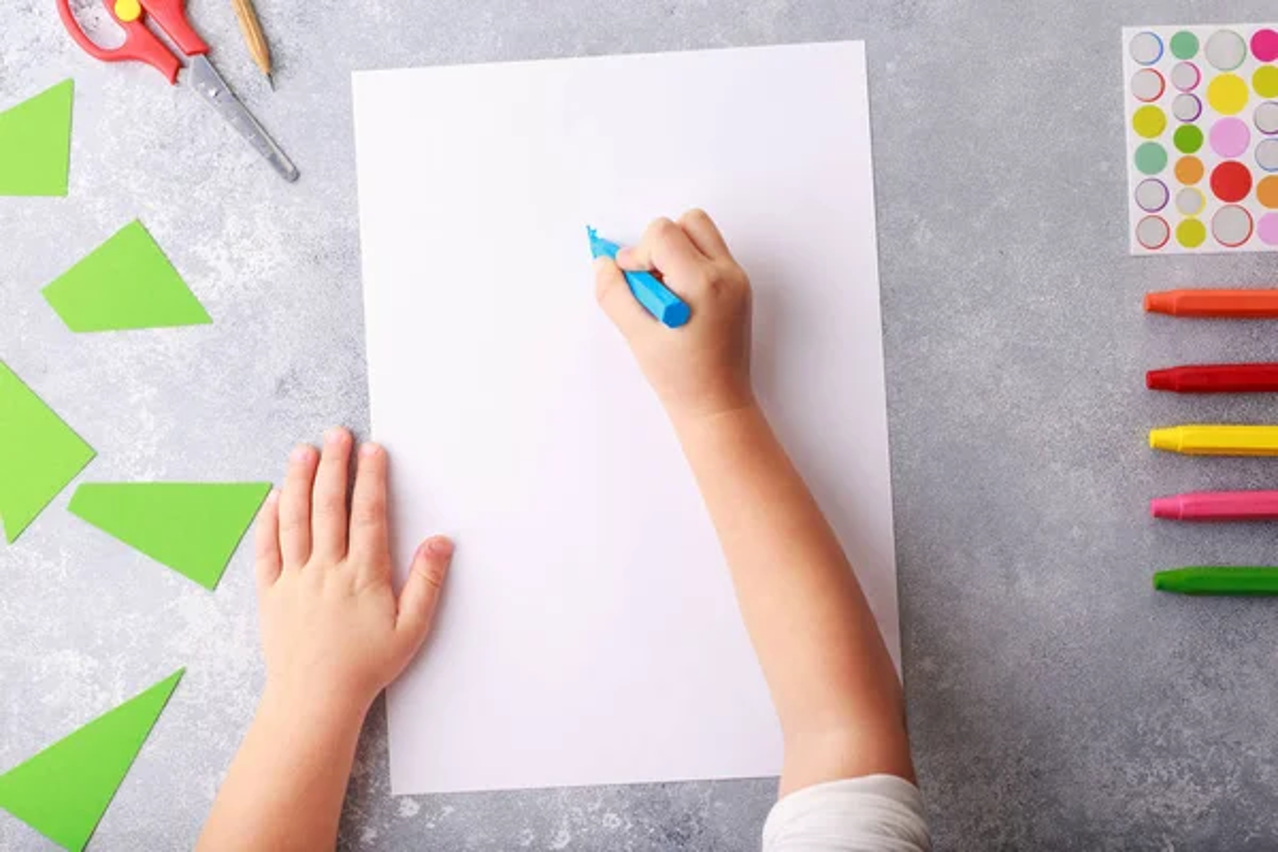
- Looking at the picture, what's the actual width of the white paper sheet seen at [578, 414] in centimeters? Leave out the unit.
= 20.9
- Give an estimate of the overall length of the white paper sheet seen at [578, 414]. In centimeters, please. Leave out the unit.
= 29.8
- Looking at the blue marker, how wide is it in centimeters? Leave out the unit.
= 1.0
